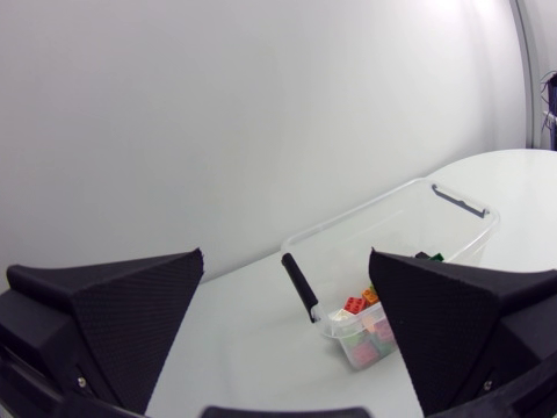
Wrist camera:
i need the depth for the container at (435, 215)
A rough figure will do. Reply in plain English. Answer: The container at (435, 215) is at a depth of 40 cm.
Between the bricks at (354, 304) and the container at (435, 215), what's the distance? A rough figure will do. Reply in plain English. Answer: A straight line from the bricks at (354, 304) to the container at (435, 215) would be 21 cm long.
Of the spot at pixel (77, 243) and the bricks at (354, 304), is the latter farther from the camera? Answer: no
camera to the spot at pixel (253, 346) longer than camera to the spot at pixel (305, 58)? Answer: no
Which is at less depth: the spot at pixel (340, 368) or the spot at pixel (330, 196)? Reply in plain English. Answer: Of the spot at pixel (340, 368) and the spot at pixel (330, 196), nearest the camera position is the spot at pixel (340, 368).
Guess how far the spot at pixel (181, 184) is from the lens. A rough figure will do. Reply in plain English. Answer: The depth of the spot at pixel (181, 184) is 55 cm.
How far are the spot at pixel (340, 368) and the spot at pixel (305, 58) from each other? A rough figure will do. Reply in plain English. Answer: The spot at pixel (340, 368) and the spot at pixel (305, 58) sit about 62 cm from each other.
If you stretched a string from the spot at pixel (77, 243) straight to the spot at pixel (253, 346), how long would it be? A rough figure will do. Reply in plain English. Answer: The vector from the spot at pixel (77, 243) to the spot at pixel (253, 346) has a length of 49 cm.
